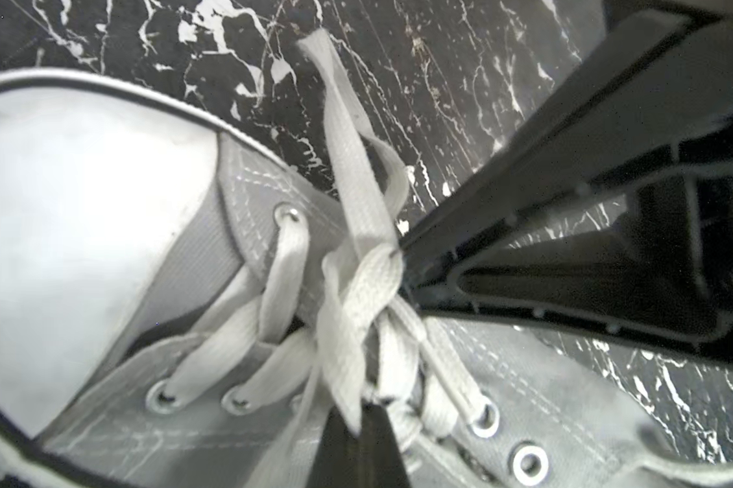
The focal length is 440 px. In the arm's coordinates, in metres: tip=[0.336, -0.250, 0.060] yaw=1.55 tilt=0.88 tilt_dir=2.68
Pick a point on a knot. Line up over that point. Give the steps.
Knot: pixel (372, 299)
Spot straight below the gripper: (290, 395)
Gap right in the picture ~ 0.003 m
Gap up in the picture ~ 0.025 m
Picture right, in the arm's axes = (cos(yaw), sin(yaw)) = (cos(1.55), sin(1.55)) = (0.021, 1.000)
Picture up, in the arm's axes = (-sin(yaw), cos(yaw)) = (-1.000, 0.021)
Move = gap right * picture right + gap up * picture up = 0.003 * (0.021, 1.000) + 0.025 * (-1.000, 0.021) = (-0.025, 0.004) m
Goal = tip + move = (0.336, -0.250) + (-0.025, 0.004) = (0.311, -0.246) m
Distance to move = sqrt((-0.025)**2 + 0.004**2) = 0.025 m
Already lined up (within 0.02 m)? 0.025 >= 0.02, so no
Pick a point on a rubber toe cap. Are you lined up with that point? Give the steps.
Rubber toe cap: pixel (40, 234)
Spot straight below the gripper: (290, 395)
Gap right in the picture ~ -0.069 m
Gap up in the picture ~ 0.040 m
Picture right, in the arm's axes = (cos(yaw), sin(yaw)) = (cos(1.55), sin(1.55)) = (0.021, 1.000)
Picture up, in the arm's axes = (-sin(yaw), cos(yaw)) = (-1.000, 0.021)
Move = gap right * picture right + gap up * picture up = -0.069 * (0.021, 1.000) + 0.040 * (-1.000, 0.021) = (-0.041, -0.068) m
Goal = tip + move = (0.336, -0.250) + (-0.041, -0.068) = (0.295, -0.318) m
Distance to move = sqrt((-0.041)**2 + (-0.068)**2) = 0.079 m
Lined up (within 0.02 m)? 0.079 >= 0.02, so no
